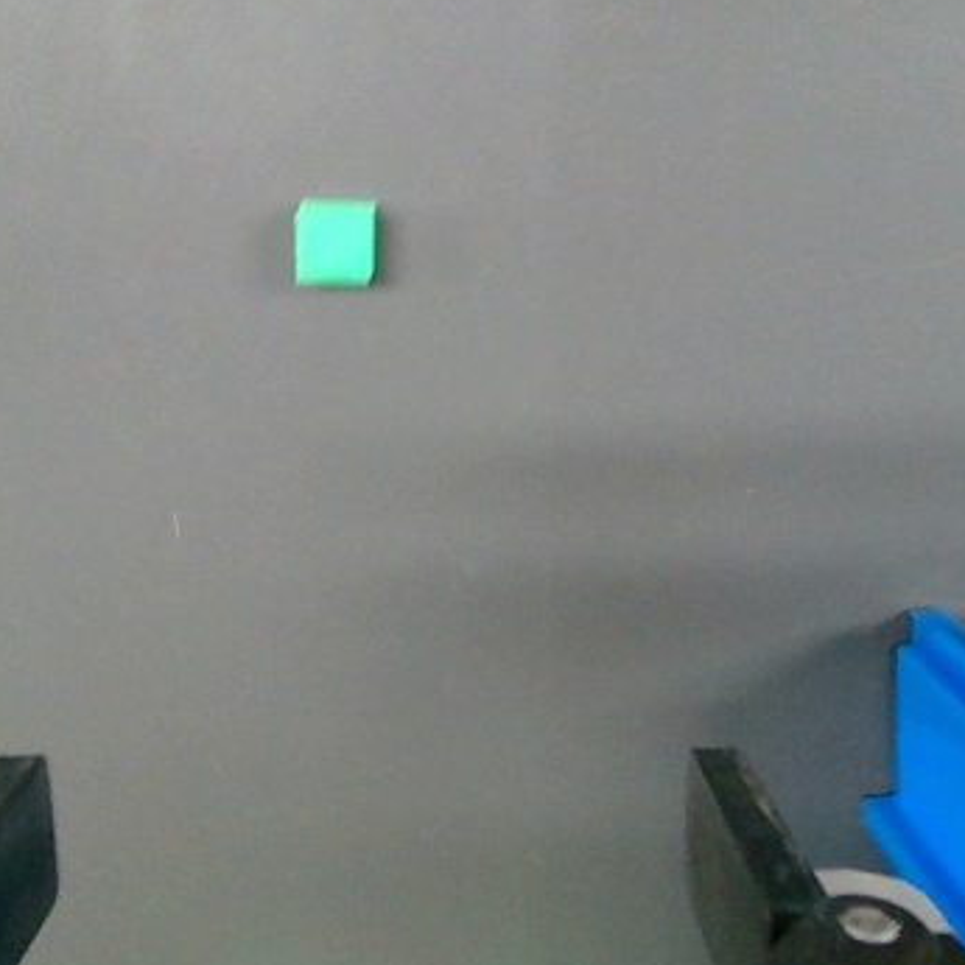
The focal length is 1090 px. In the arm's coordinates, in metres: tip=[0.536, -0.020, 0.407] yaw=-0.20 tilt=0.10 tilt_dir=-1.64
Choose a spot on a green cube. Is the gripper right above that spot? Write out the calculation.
Green cube: at (337, 227)
Spot straight below the gripper: (411, 386)
Error right in the image ≈ -0.032 m
Error up in the image ≈ 0.083 m
Image right, in the arm's axes = (cos(yaw), sin(yaw)) = (cos(-0.20), sin(-0.20)) = (0.980, -0.199)
Image up, in the arm's axes = (-sin(yaw), cos(yaw)) = (0.199, 0.980)
Move = error right × image right + error up × image up = -0.032 × (0.980, -0.199) + 0.083 × (0.199, 0.980) = (-0.015, 0.088) m
New position = tip + move = (0.536, -0.020) + (-0.015, 0.088) = (0.521, 0.068) m
Length of the move = √((-0.015)² + 0.088²) = 0.089 m
Lined up (within 0.02 m)? 0.089 ≥ 0.02, so no
